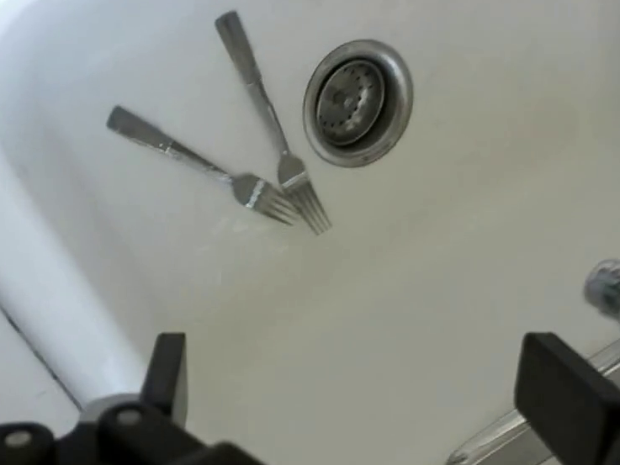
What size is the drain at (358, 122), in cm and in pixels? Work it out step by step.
True size: about 11.1 cm
Edge pixels: (358, 41), (358, 166)
Size in the image = 166 - 41 = 125 px
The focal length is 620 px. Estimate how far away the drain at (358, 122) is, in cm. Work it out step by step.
Depth = focal length * true size / size in the image = 620 * 11.1 / 125 = 55.1 cm
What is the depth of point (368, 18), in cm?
53.3
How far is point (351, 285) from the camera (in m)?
0.627
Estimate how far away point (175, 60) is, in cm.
48.8
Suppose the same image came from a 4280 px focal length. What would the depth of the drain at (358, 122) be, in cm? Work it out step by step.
Depth = focal length * true size / size in the image = 4280 * 11.1 / 125 = 380.1 cm
